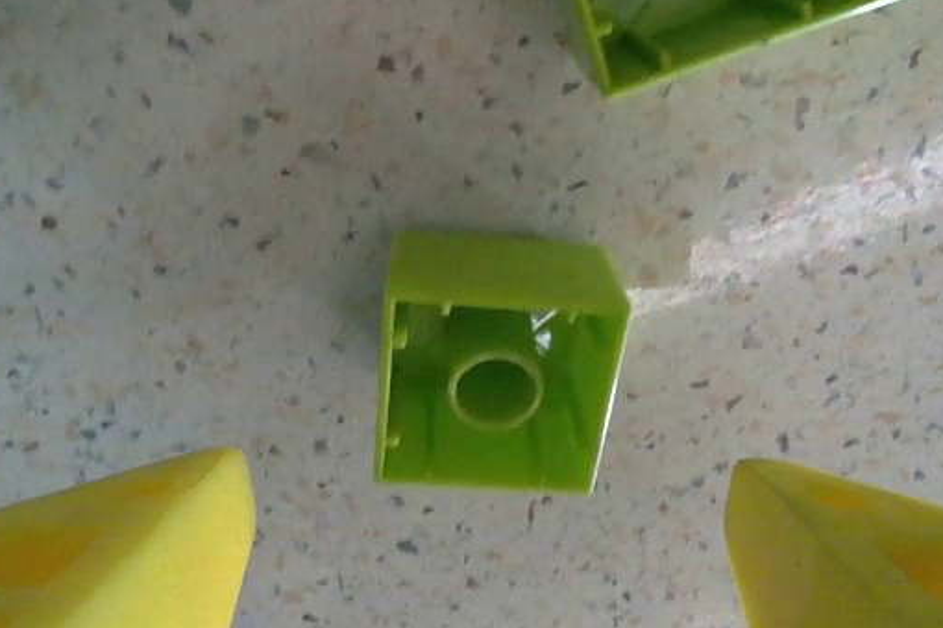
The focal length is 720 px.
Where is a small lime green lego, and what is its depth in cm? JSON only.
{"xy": [505, 327], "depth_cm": 9.8}
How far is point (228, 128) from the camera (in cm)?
10.4
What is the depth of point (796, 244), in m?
0.12
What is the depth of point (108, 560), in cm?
6.4
